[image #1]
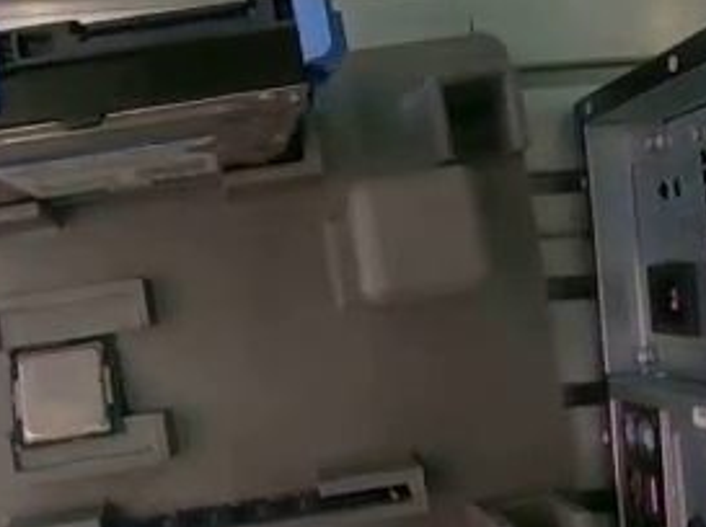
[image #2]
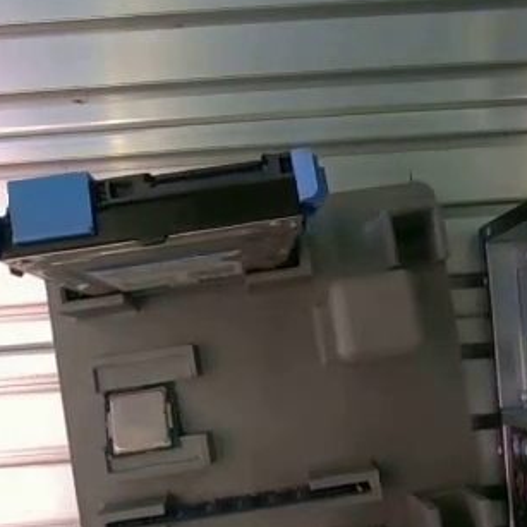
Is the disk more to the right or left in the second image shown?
left

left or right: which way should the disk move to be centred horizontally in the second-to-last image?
right

